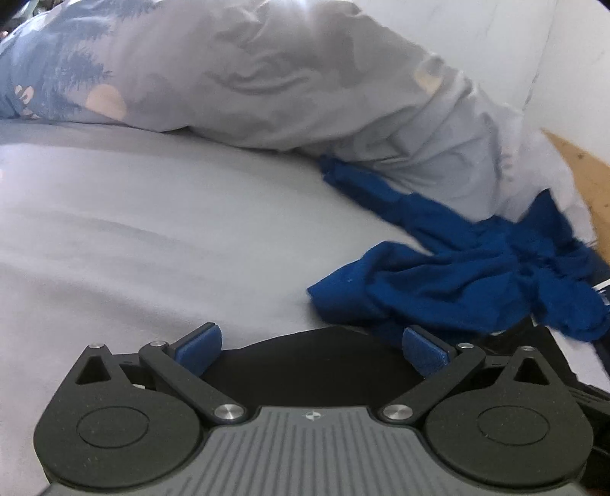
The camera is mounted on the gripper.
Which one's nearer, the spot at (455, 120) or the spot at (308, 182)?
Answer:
spot at (308, 182)
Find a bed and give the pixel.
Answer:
(134, 229)
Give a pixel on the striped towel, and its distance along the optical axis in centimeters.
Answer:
Not in this picture.
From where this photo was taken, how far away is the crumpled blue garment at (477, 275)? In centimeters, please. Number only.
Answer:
29.5
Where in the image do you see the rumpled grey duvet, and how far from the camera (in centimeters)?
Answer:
(267, 76), 37.6 cm
